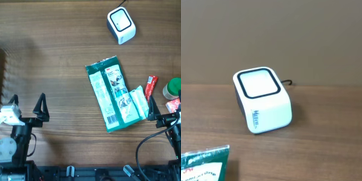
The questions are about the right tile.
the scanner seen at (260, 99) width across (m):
0.093
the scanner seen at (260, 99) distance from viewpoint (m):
0.445
